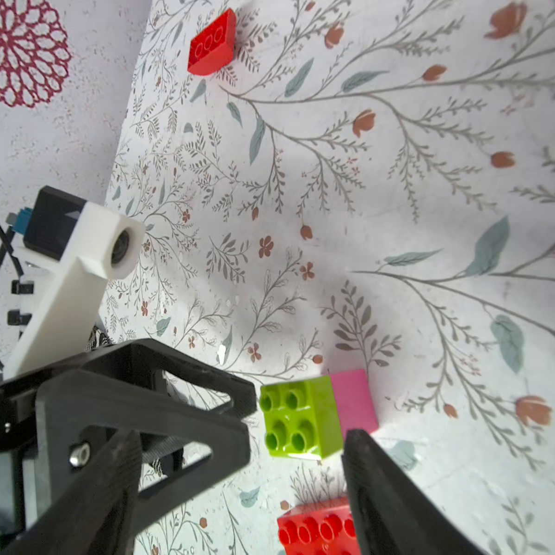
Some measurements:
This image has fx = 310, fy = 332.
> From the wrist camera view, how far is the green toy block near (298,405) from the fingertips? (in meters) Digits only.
0.057
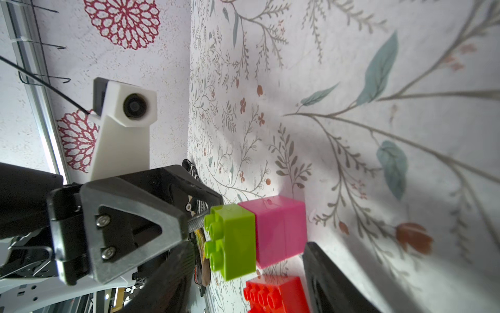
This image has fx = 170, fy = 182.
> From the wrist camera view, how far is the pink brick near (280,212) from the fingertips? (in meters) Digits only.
0.031
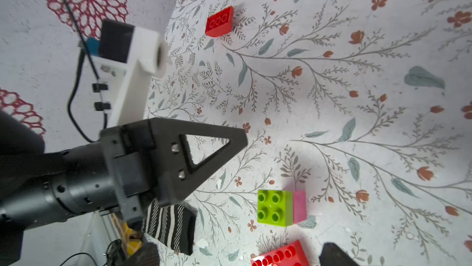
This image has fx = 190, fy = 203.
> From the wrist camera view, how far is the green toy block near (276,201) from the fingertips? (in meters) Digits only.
0.098
